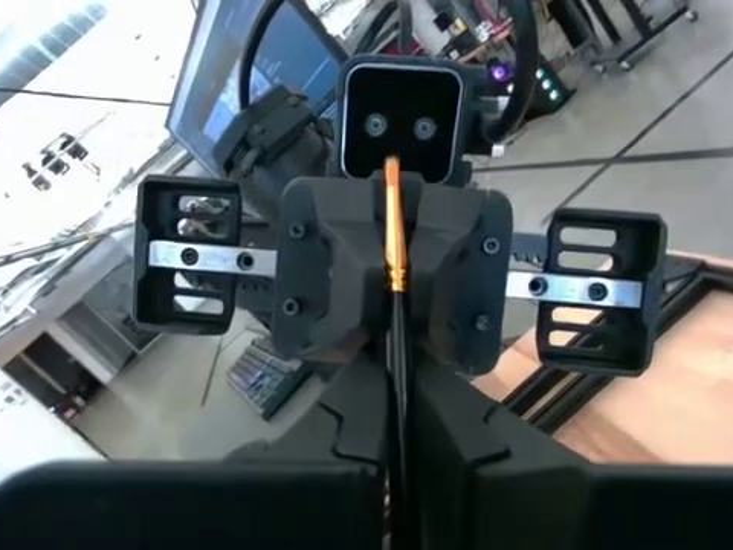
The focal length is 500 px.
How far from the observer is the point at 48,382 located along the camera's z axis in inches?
175.36

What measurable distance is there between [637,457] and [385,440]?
19.18 inches

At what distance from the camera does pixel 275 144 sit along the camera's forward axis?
263mm

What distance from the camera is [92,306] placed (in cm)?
465.1

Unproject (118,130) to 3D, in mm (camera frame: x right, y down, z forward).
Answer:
(-2184, -1268, 4251)

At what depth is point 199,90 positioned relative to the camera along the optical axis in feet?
3.252

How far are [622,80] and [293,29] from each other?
4.099 meters

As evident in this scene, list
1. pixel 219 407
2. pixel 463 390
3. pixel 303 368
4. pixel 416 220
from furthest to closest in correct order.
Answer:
pixel 219 407 → pixel 303 368 → pixel 416 220 → pixel 463 390

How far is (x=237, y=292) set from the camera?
19.0 cm

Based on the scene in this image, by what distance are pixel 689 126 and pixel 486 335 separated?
3.215 meters

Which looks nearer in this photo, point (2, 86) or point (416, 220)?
point (416, 220)

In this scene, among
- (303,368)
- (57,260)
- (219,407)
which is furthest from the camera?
(57,260)

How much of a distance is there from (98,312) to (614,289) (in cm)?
524.5

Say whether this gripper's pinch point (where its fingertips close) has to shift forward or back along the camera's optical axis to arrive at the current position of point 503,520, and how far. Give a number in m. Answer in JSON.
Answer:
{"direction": "back", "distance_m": 0.059}

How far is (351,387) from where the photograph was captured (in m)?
0.081

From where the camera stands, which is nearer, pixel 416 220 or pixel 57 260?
pixel 416 220

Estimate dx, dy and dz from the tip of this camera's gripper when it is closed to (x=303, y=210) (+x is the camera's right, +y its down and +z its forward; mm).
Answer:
(-27, -40, 54)

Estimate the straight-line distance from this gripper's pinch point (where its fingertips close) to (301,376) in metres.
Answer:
0.870

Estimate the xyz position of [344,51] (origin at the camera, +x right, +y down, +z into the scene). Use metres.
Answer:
(-0.032, -0.317, 0.702)

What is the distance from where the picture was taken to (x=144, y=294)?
18.3 cm

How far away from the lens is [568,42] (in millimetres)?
4581

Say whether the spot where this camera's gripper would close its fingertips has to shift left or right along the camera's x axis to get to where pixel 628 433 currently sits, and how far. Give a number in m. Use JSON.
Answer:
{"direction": "right", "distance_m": 0.247}

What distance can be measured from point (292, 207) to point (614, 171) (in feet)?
10.326

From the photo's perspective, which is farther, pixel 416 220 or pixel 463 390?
pixel 416 220

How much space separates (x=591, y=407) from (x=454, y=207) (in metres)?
0.473

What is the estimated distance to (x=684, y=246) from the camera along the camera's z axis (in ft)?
6.591

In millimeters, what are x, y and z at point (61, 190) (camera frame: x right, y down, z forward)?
(-2622, -729, 4132)
